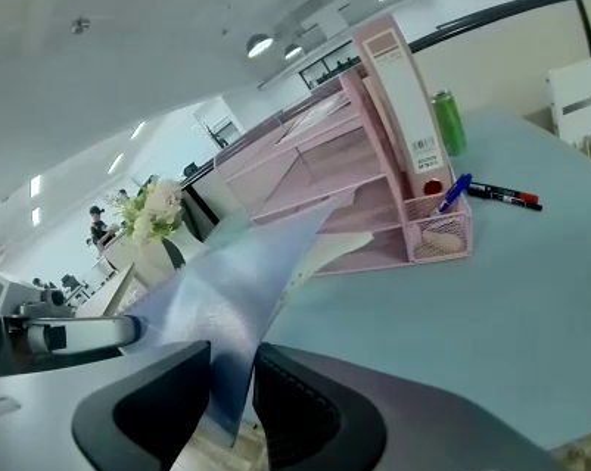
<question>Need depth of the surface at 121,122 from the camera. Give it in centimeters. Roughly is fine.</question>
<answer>212 centimeters.</answer>
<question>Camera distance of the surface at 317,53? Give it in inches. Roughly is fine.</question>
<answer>220 inches.</answer>
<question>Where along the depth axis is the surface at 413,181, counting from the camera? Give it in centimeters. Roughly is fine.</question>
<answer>33 centimeters.</answer>
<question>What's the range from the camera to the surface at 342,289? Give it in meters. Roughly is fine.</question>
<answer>0.38 meters.</answer>
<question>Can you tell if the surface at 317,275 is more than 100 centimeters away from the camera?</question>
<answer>Nope.</answer>
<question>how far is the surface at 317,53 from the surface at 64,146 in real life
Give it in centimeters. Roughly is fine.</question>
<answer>684 centimeters.</answer>
